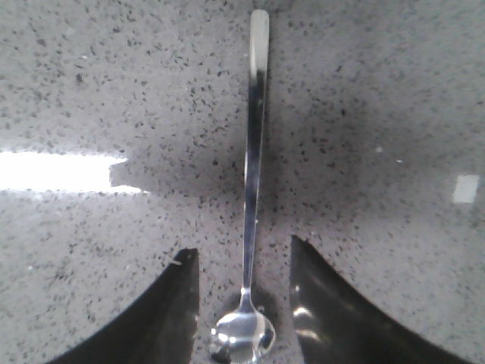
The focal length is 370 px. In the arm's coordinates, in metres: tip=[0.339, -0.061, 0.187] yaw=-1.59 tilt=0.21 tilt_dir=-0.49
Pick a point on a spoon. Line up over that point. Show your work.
Spoon: pixel (243, 335)
Going straight down, the gripper lands at: (234, 211)
Gap right in the image ~ 0.003 m
Gap up in the image ~ -0.071 m
Image right, in the arm's axes = (cos(yaw), sin(yaw)) = (cos(-1.59), sin(-1.59)) = (-0.019, -1.000)
Image up, in the arm's axes = (-sin(yaw), cos(yaw)) = (1.000, -0.019)
Move = gap right * image right + gap up * image up = 0.003 * (-0.019, -1.000) + (-0.071) * (1.000, -0.019) = (-0.071, -0.002) m
Goal = tip + move = (0.339, -0.061) + (-0.071, -0.002) = (0.268, -0.063) m
Length of the move = sqrt((-0.071)**2 + (-0.002)**2) = 0.071 m
Lined up already (within 0.02 m)? 0.071 >= 0.02, so no
